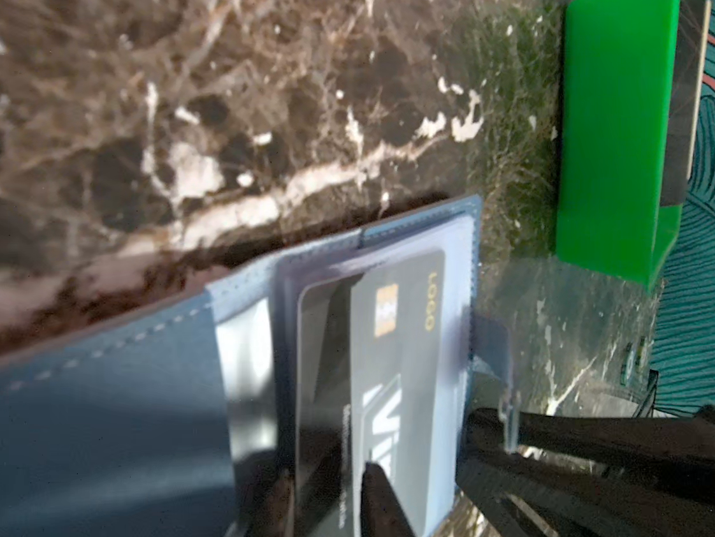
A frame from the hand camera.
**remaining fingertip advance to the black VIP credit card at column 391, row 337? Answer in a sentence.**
That'd be 24 mm.

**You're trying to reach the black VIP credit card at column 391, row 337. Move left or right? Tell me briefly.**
Right, judging by the image.

